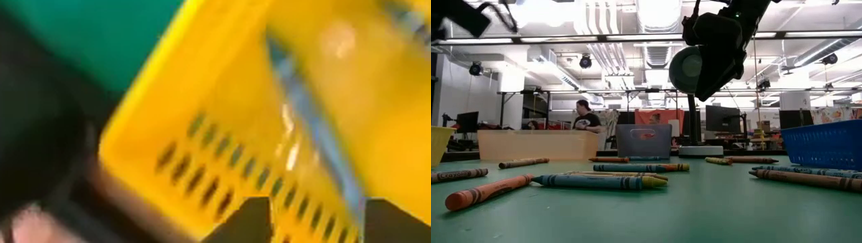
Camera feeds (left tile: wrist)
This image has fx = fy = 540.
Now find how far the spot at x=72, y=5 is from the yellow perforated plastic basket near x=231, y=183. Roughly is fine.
11cm
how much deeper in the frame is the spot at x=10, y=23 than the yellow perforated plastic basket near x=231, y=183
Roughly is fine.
4cm
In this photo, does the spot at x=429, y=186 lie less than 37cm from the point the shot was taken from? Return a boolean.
true
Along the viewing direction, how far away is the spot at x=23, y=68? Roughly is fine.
24cm
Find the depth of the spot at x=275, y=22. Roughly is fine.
21cm
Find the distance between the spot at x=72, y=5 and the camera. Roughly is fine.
24cm
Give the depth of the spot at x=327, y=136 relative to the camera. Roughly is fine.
22cm
